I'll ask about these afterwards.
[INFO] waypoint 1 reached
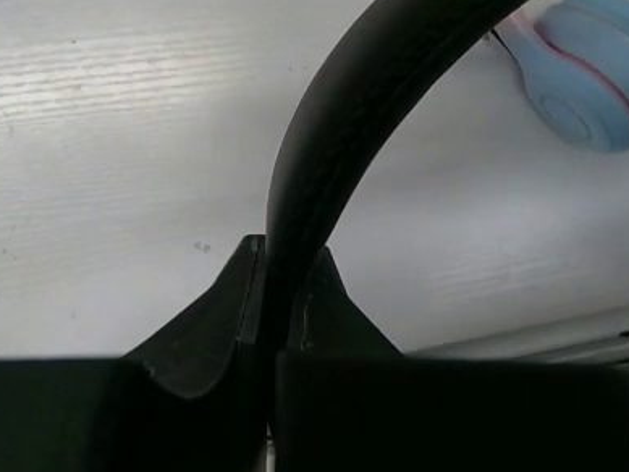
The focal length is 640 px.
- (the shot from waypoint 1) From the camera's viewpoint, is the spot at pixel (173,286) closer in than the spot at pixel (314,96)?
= no
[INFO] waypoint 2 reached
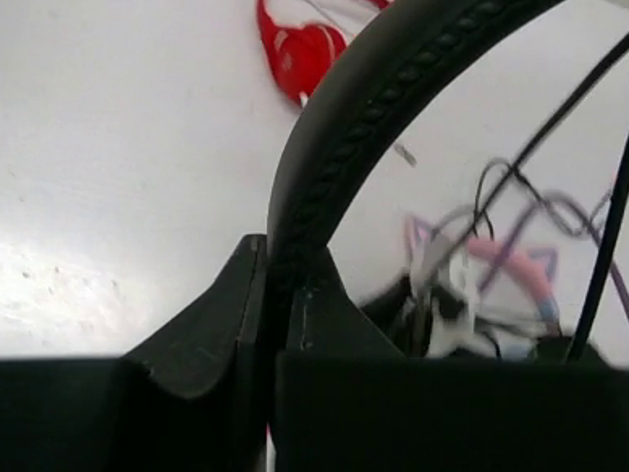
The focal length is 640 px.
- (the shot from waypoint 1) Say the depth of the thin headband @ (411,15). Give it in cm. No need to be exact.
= 10
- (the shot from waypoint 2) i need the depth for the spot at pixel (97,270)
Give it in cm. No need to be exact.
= 58
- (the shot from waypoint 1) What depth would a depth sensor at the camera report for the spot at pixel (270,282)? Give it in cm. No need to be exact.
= 12
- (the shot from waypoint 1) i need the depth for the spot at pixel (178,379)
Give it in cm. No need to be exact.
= 7
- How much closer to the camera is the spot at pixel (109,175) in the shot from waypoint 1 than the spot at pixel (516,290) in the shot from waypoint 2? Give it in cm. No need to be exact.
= 36
